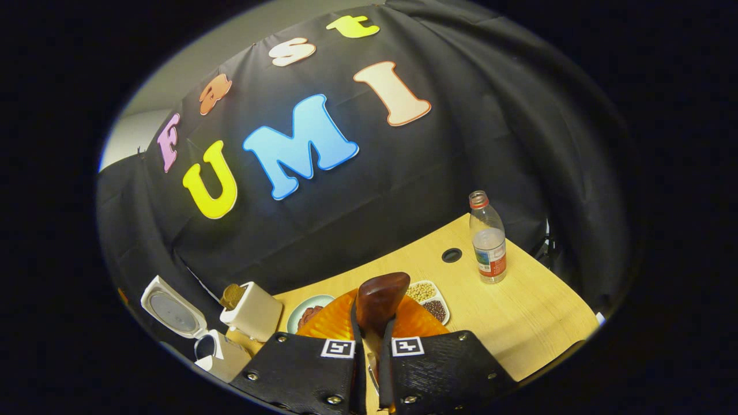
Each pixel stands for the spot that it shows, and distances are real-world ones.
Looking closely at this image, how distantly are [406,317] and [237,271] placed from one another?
35.56 inches

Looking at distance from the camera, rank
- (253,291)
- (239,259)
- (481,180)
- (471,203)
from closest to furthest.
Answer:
(471,203), (253,291), (481,180), (239,259)

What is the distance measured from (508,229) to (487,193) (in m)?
0.19

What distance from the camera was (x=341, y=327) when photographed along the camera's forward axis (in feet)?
0.27

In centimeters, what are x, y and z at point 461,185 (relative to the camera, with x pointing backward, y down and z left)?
(-60.8, -10.8, -33.1)

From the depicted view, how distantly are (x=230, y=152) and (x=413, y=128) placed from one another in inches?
26.66

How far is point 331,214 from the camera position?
0.62 m

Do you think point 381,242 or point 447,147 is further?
point 381,242

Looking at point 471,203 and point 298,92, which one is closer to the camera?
point 471,203

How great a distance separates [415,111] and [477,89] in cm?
25.3

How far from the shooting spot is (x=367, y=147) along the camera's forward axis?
55.4 cm

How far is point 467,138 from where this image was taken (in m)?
0.53

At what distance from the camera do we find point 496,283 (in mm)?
291

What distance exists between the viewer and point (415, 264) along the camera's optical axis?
1.557 ft

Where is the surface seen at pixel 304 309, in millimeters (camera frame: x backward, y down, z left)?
(-475, 347, 207)

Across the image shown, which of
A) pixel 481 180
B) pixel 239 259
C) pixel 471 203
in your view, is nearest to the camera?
pixel 471 203

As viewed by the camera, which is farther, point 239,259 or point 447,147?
point 239,259

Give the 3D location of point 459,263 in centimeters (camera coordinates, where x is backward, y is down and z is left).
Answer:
(-39.7, 14.5, -21.8)

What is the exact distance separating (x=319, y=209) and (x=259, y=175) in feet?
0.86

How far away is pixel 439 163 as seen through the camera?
1.896 feet

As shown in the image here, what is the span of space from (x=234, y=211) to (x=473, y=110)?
38.03 inches

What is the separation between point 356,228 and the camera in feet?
2.09

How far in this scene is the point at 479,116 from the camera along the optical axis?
1.502 feet
